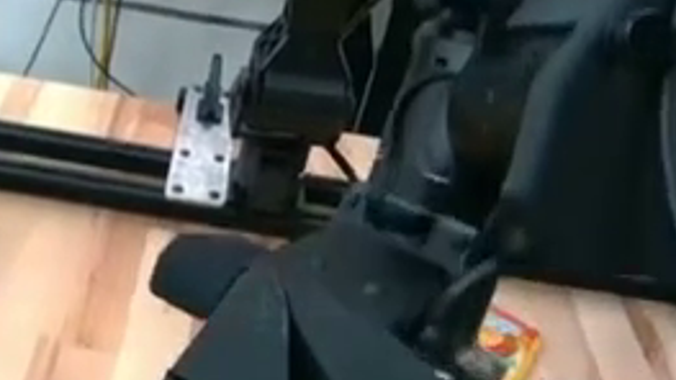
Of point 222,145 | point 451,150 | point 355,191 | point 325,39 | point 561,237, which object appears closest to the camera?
point 561,237

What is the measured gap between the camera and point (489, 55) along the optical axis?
26.4 cm

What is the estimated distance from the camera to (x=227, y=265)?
12.54 inches

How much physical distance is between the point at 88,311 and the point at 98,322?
1.3 centimetres

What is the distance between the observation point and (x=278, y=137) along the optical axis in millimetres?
657

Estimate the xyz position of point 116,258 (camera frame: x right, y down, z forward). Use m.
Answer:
(-0.171, 0.053, 0.626)

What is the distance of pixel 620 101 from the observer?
0.22 metres

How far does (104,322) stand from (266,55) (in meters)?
0.23

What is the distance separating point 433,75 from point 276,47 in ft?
1.04

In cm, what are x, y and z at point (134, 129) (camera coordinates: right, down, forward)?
(-19.0, -5.6, 75.8)

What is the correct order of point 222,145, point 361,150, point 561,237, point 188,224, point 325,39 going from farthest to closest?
point 361,150 > point 222,145 > point 188,224 > point 325,39 > point 561,237

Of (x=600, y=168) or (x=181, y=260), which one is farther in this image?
(x=181, y=260)

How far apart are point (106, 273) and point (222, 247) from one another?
1.022 feet

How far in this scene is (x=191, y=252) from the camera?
1.074ft

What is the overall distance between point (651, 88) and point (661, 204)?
29mm

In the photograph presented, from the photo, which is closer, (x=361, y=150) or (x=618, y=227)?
(x=618, y=227)

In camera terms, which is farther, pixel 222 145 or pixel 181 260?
pixel 222 145

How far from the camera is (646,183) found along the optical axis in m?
0.22

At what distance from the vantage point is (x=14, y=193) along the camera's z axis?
65.3 centimetres

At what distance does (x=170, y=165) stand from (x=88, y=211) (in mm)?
83

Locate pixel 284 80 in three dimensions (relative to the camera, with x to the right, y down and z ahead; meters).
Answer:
(-0.041, -0.079, 0.604)

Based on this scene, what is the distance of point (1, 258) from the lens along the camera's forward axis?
59.5 centimetres

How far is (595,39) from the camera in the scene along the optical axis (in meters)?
0.22
